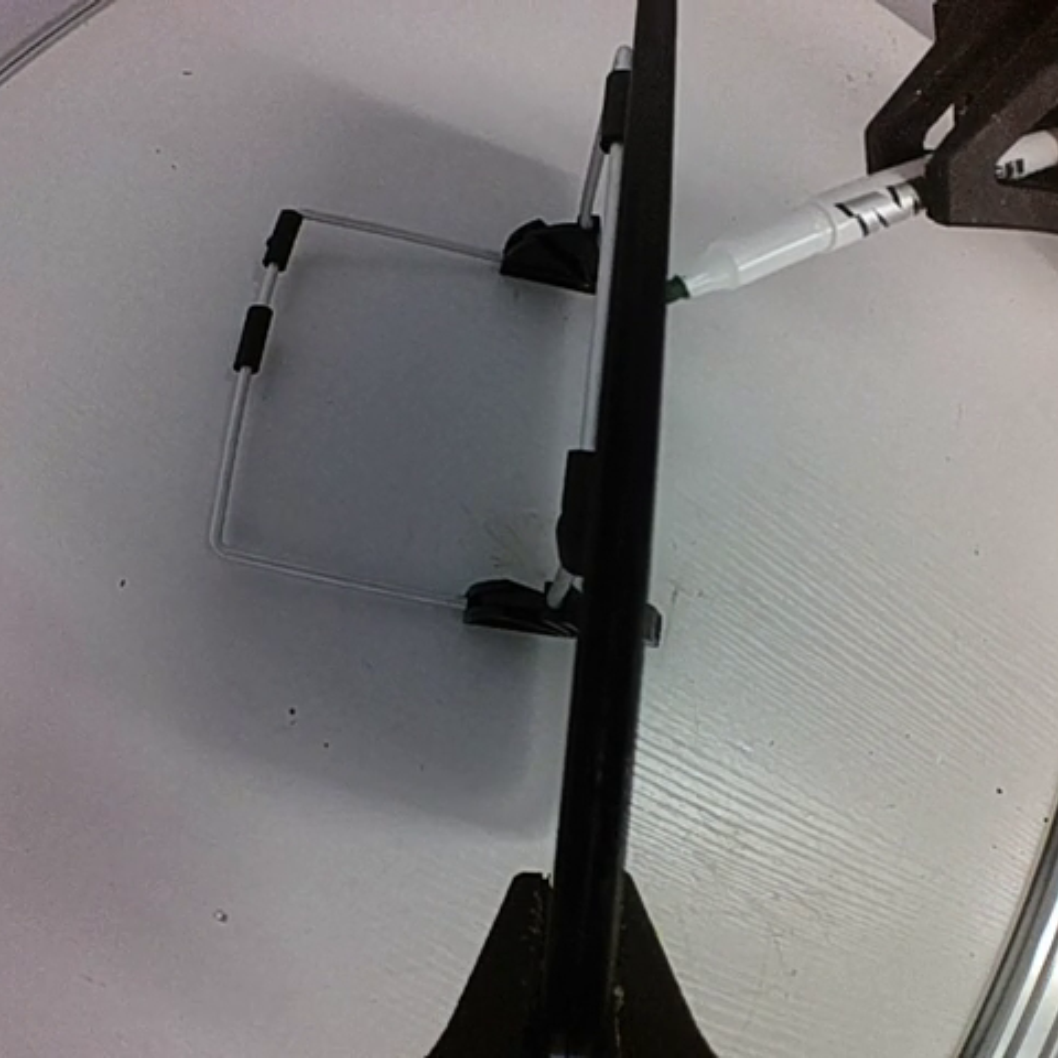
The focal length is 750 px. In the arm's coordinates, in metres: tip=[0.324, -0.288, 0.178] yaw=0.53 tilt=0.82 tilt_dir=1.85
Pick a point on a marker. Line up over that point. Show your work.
Marker: at (873, 203)
Spot straight below the gripper: (456, 818)
Error right in the image ≈ 0.046 m
Error up in the image ≈ 0.108 m
Image right, in the arm's axes = (cos(yaw), sin(yaw)) = (cos(0.53), sin(0.53)) = (0.863, 0.506)
Image up, in the arm's axes = (-sin(yaw), cos(yaw)) = (-0.506, 0.863)
Move = error right * image right + error up * image up = 0.046 * (0.863, 0.506) + 0.108 * (-0.506, 0.863) = (-0.015, 0.116) m
Goal = tip + move = (0.324, -0.288) + (-0.015, 0.116) = (0.309, -0.172) m
Length of the move = sqrt((-0.015)^2 + 0.116^2) = 0.117 m
Lined up already (within 0.02 m)? 0.117 >= 0.02, so no
